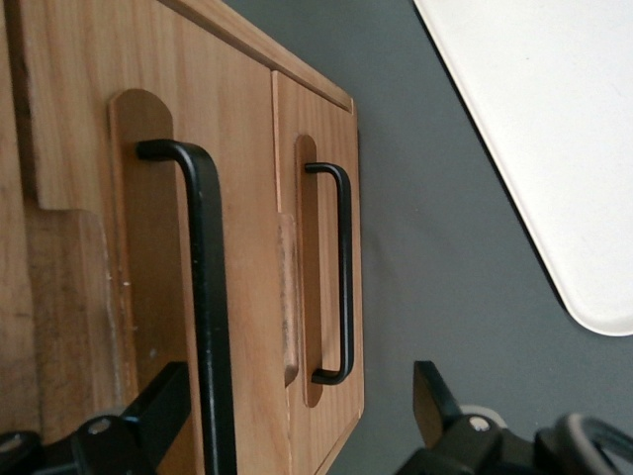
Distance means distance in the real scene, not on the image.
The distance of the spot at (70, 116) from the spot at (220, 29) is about 0.10 m.
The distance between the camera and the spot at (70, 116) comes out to 0.13 m.
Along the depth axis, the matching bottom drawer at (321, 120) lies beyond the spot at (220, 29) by 0.12 m.
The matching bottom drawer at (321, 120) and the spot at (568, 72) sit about 0.21 m from each other.
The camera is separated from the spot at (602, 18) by 0.30 m.
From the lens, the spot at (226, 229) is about 0.20 m away.
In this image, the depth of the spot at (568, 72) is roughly 0.32 m.
